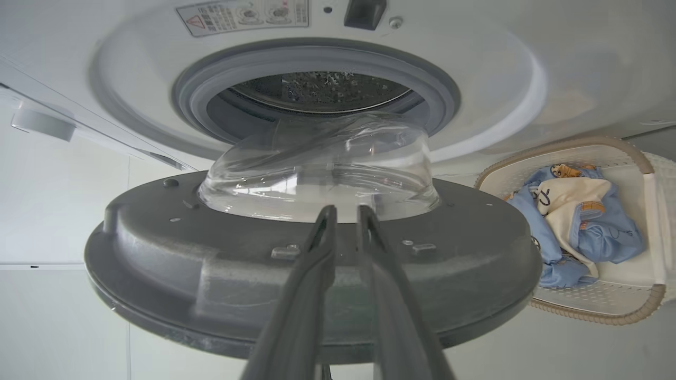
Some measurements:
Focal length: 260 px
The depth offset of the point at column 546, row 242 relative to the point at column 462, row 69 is 18.1 cm.
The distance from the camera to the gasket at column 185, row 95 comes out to 25.2 cm.
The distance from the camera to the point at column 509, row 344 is 57.1 cm.
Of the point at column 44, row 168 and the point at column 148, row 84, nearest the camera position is the point at column 148, row 84.
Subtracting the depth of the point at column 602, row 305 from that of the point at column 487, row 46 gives -18.5 cm.
